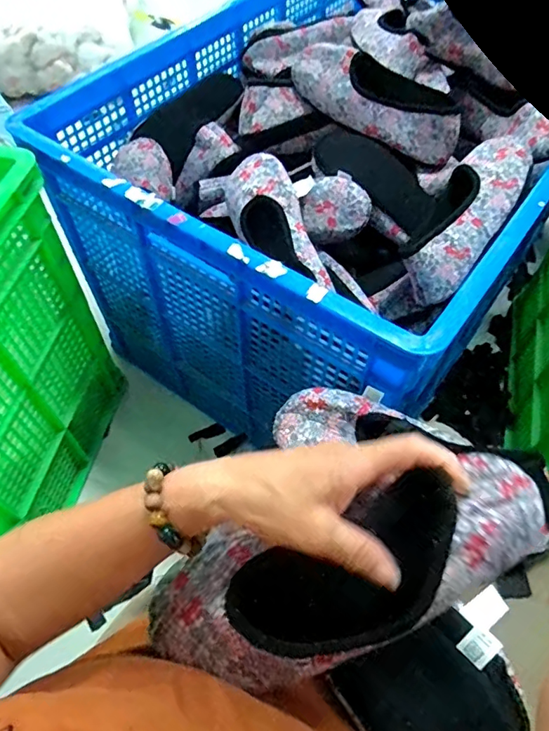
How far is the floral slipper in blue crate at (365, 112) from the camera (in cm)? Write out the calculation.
Edges: (295, 60), (458, 141)
Physical span ≈ 27.1 cm
Span in pixels = √((458 - 295)² + (141 - 60)²) = 182 px
Focal length ≈ 500 px
Depth = focal length · physical span / span in pixels = 500 · 27.1 / 182 = 74.5 cm
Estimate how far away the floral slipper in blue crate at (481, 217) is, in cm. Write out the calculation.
Edges: (512, 137), (420, 306)
Physical span ≈ 25.2 cm
Span in pixels = √((512 - 420)² + (306 - 137)²) = 192 px
Depth = focal length · physical span / span in pixels = 500 · 25.2 / 192 = 65.6 cm
